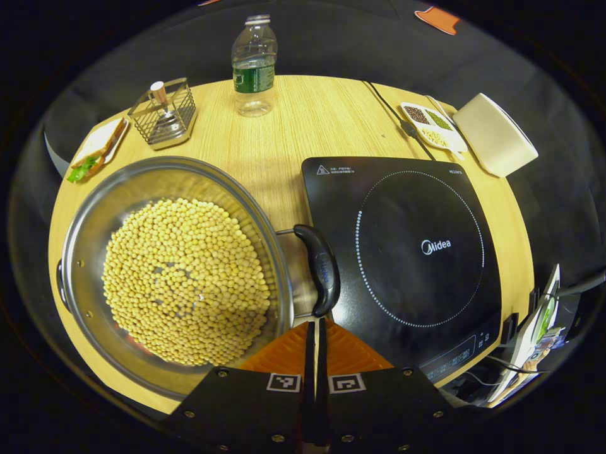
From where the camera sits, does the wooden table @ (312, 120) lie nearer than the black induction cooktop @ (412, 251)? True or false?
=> False.
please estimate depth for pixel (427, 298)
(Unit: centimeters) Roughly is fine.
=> About 18cm.
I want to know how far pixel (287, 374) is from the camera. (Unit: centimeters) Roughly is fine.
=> About 6cm.
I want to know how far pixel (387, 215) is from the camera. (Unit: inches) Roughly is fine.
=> About 8in.
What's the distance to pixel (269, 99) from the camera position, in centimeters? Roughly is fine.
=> About 28cm.
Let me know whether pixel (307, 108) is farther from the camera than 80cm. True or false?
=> False.
